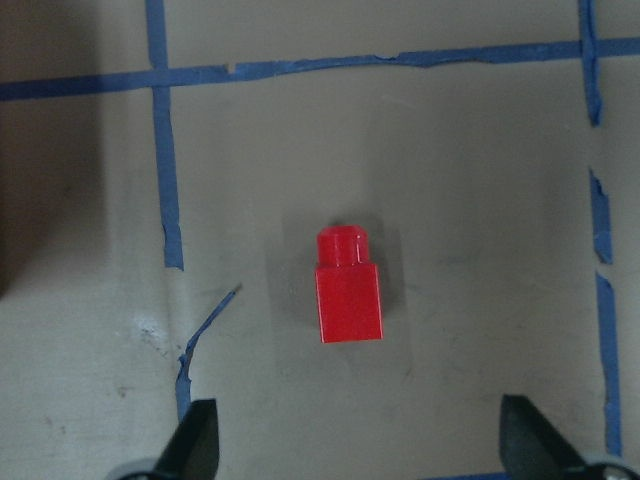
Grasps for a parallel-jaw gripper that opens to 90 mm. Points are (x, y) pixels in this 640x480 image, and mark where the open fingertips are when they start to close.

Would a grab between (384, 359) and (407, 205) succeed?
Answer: No

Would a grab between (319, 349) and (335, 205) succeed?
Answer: Yes

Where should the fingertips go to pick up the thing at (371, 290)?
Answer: [[296, 280], [393, 275]]

